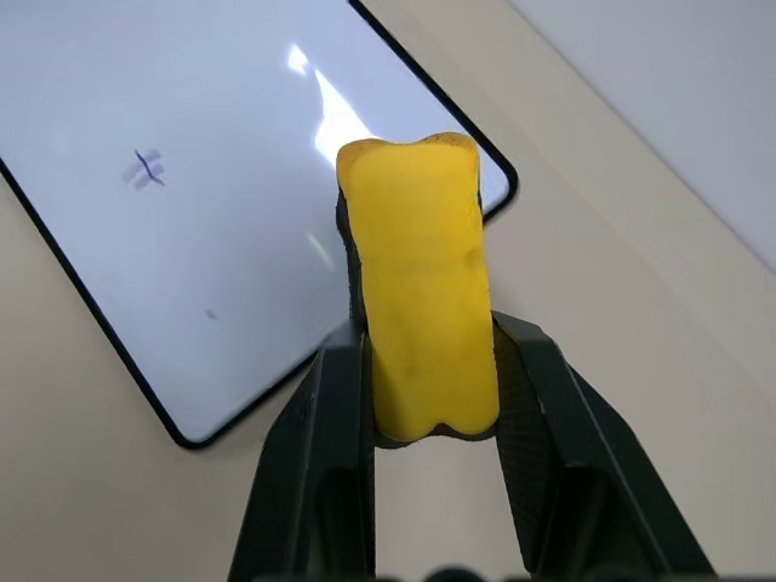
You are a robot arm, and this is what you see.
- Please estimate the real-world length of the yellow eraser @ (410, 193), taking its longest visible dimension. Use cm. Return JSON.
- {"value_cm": 5.3}
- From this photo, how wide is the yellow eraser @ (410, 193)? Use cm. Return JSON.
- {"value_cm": 2.4}
